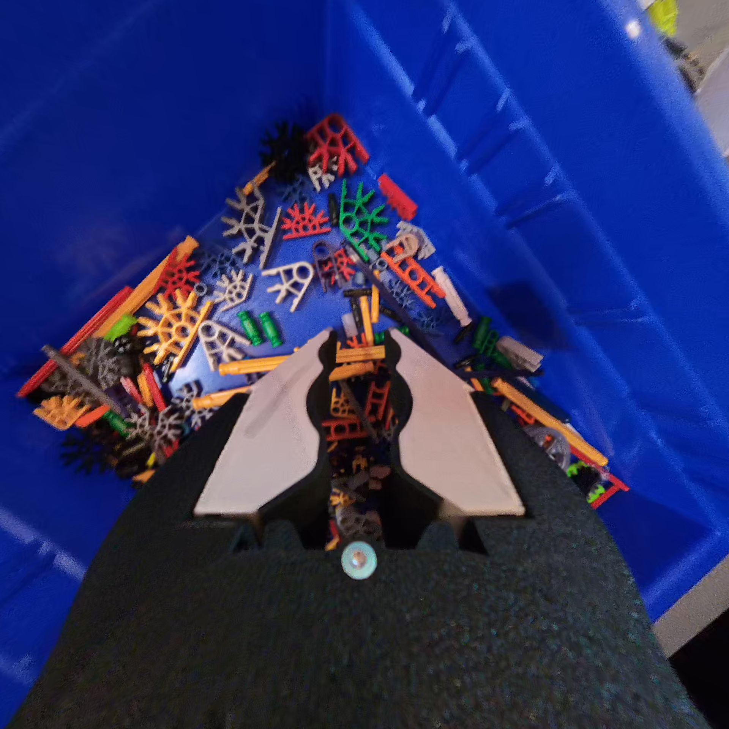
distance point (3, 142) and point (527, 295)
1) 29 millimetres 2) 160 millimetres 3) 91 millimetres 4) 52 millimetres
2)
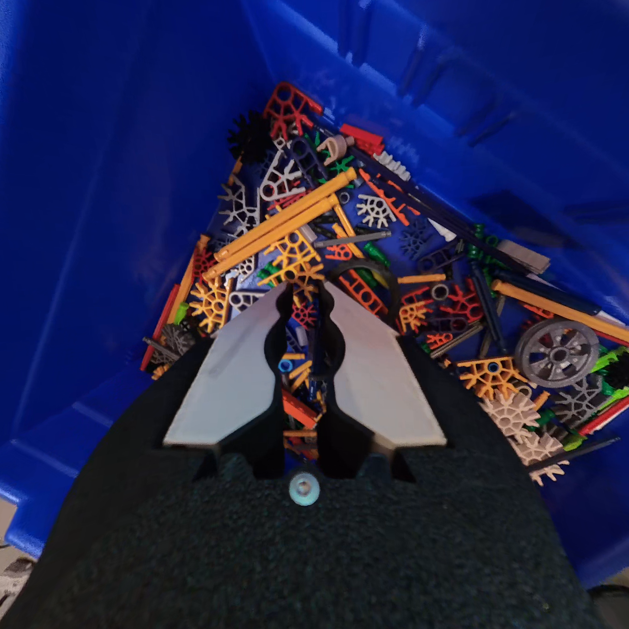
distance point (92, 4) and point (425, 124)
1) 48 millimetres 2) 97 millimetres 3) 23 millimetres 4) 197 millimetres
2)
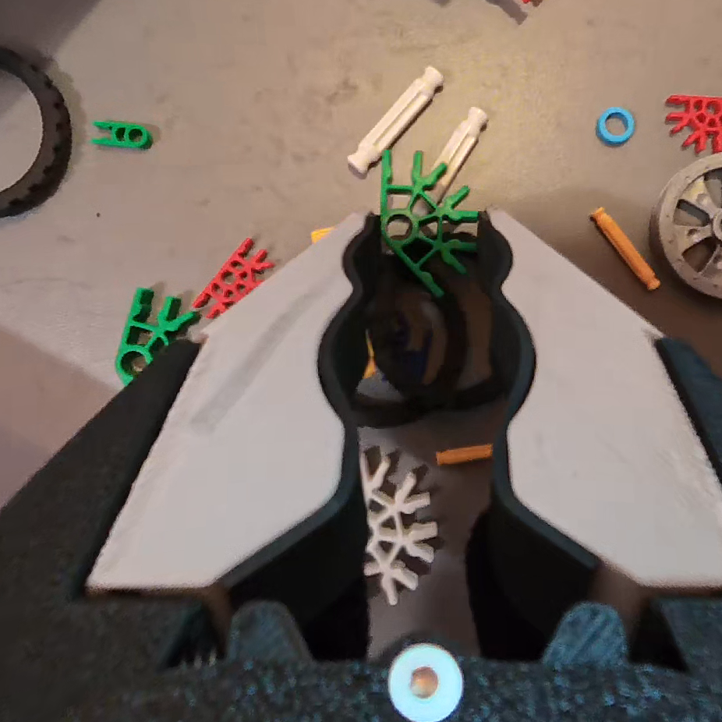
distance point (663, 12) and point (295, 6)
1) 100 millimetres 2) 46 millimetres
1)
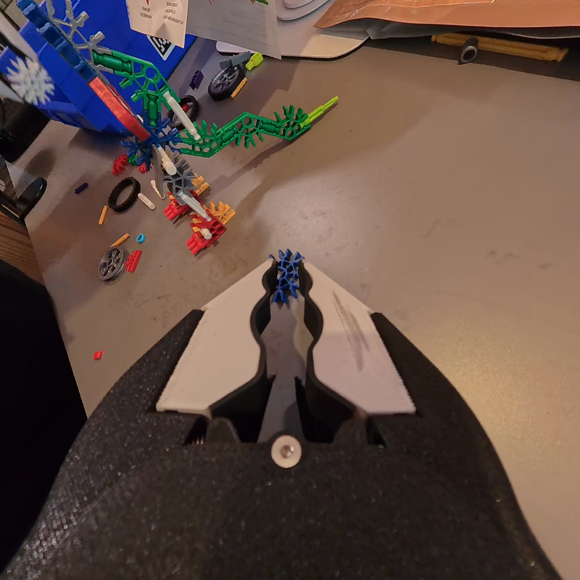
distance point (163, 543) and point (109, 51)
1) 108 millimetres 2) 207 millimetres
2)
